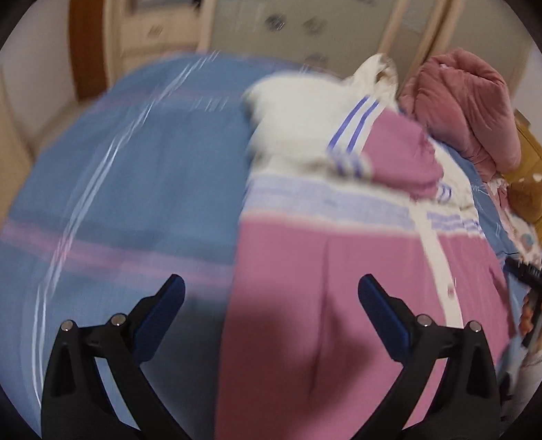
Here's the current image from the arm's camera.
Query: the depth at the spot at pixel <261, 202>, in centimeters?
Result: 19 centimeters.
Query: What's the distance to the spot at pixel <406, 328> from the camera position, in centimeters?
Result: 6 centimeters.
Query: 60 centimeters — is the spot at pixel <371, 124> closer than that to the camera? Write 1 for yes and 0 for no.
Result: 1
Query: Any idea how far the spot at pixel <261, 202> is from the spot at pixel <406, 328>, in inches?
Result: 6 inches.
